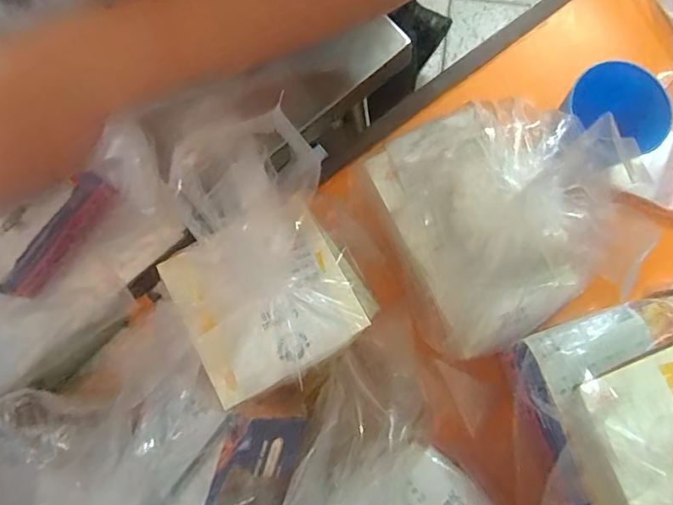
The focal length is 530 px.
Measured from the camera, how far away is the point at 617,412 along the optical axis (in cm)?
28.6

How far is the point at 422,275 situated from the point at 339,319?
0.084 meters

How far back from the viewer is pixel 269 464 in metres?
0.370

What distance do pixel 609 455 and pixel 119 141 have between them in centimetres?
43.5

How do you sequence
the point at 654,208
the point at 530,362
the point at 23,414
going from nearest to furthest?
the point at 530,362 → the point at 23,414 → the point at 654,208

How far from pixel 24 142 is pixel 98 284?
13.1 centimetres

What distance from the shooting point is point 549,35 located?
1.574 feet

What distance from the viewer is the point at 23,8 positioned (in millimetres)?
482

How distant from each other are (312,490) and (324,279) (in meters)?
0.134

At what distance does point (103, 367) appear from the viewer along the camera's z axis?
467 mm

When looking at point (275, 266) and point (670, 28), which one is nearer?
point (275, 266)

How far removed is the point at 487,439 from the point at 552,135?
233 millimetres

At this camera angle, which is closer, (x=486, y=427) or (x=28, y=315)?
(x=486, y=427)

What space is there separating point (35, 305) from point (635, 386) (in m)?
0.443

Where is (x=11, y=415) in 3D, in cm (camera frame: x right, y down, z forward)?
(-22.6, 11.3, 41.2)

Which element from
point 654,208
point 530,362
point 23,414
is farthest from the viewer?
point 654,208

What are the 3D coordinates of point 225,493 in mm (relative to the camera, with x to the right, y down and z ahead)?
(-66, 146, 347)

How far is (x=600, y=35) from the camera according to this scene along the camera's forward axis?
1.569ft

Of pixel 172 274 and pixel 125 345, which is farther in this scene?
pixel 125 345

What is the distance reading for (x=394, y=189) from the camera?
0.415 m

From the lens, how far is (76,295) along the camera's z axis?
0.459 m

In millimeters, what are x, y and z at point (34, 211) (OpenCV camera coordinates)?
(-228, -34, 430)

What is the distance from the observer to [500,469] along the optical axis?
39.4 cm
